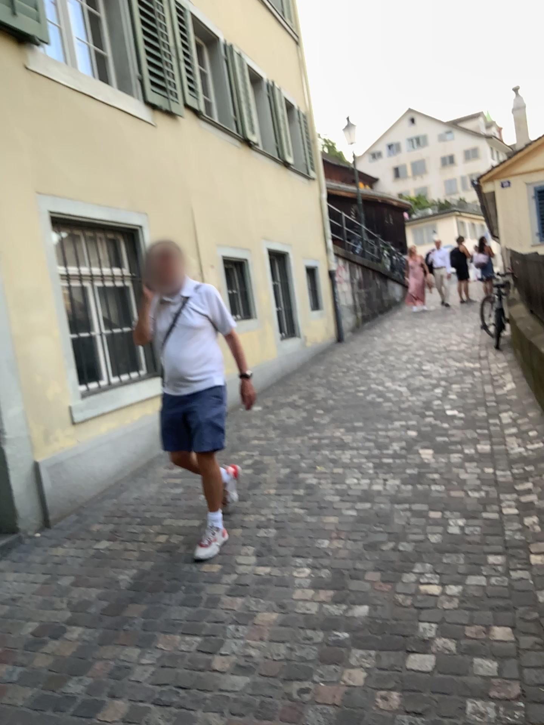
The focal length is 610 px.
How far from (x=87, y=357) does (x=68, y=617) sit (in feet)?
7.36

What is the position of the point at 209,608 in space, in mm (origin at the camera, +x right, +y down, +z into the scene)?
(-289, 1132, 2777)

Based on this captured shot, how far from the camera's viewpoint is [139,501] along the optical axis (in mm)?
4199

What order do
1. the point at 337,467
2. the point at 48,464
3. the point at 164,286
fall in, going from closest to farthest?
1. the point at 164,286
2. the point at 48,464
3. the point at 337,467

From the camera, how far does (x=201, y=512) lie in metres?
3.90

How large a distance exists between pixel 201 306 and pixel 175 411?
60 centimetres

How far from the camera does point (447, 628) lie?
7.91 ft

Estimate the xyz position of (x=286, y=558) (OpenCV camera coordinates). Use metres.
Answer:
(0.07, 1.03, 3.16)

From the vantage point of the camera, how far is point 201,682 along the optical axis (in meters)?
2.29

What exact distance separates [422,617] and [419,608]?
2.5 inches

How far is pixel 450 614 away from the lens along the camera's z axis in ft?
8.20

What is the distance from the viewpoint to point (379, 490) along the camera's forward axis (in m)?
3.91

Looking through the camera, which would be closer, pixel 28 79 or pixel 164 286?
pixel 164 286

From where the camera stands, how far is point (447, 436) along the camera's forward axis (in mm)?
4766

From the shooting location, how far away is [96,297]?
495cm

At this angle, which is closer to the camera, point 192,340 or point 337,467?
point 192,340

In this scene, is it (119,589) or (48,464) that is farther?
(48,464)

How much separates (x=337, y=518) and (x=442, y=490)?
0.71 m

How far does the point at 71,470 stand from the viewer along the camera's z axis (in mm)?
4230

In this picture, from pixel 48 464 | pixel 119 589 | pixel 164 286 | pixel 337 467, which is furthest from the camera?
pixel 337 467

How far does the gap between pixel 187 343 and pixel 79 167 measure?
2.27 m

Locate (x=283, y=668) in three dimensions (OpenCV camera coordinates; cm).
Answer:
(4, 116, 230)

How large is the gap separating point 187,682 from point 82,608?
33.9 inches
